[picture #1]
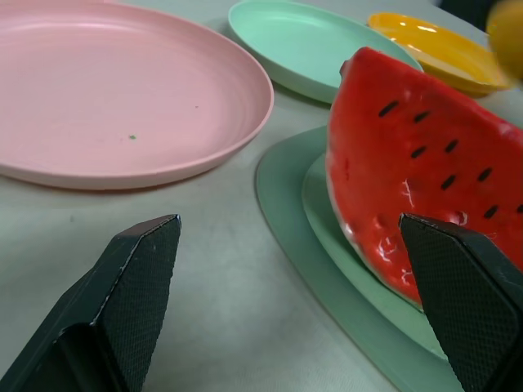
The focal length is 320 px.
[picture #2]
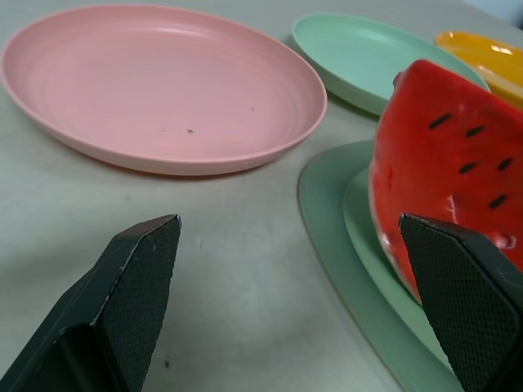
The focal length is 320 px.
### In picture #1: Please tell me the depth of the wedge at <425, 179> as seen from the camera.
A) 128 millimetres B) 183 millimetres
A

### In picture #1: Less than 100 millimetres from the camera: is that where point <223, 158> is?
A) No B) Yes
A

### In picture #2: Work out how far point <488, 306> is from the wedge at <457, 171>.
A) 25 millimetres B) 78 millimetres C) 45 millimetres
B

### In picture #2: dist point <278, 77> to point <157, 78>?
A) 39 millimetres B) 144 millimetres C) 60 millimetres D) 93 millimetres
D

